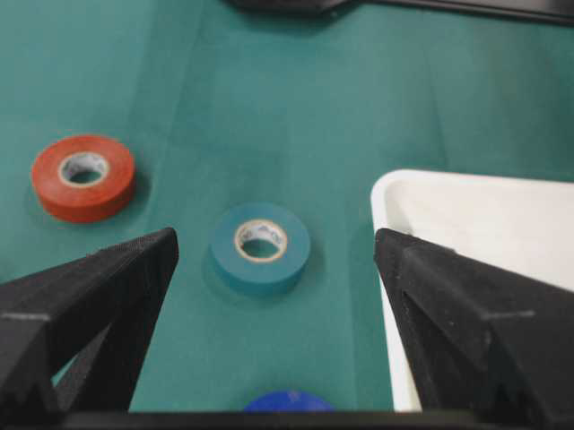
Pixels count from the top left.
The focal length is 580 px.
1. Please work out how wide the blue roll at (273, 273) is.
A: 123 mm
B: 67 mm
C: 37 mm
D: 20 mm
B
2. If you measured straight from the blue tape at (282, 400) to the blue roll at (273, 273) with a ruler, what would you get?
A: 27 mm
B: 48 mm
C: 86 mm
C
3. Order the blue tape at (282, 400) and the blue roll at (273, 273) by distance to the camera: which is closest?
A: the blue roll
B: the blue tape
B
